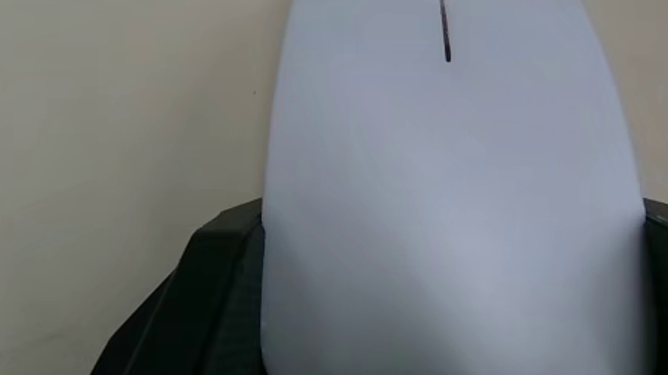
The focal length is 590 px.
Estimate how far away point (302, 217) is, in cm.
8.1
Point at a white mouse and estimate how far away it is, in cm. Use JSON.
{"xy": [455, 307], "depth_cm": 7.4}
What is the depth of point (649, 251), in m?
0.084
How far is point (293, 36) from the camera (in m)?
0.102
